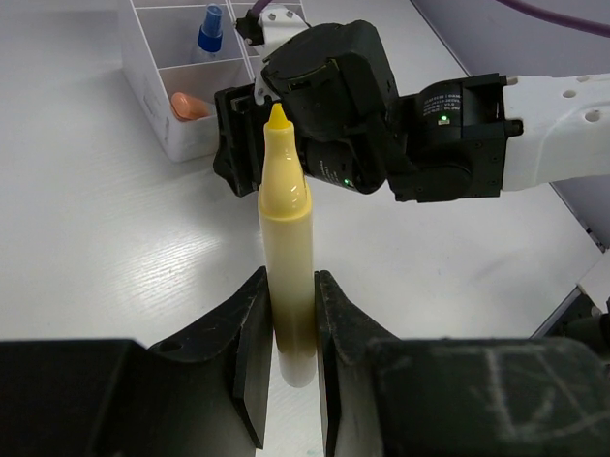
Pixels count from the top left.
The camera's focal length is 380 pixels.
From where the picture was taken, pixel (290, 33) is about 30.2 cm away.
The scene depth at pixel (491, 328) is 49.1 cm.
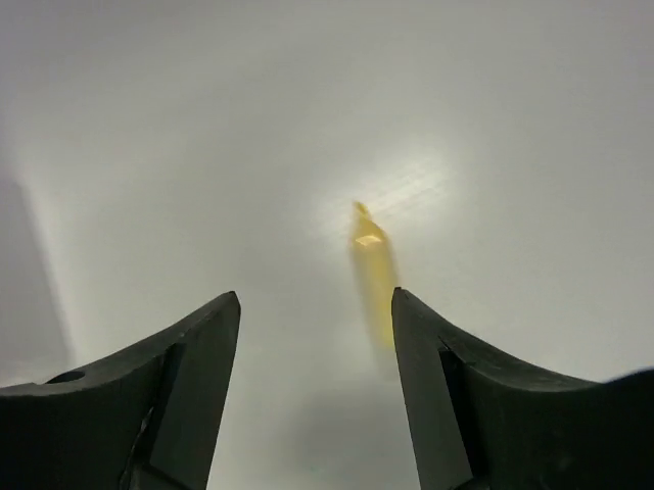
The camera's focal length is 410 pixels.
From where the picture was taken, pixel (402, 319) is about 13.4 cm away.
The scene depth at pixel (603, 117) is 23.0 cm.
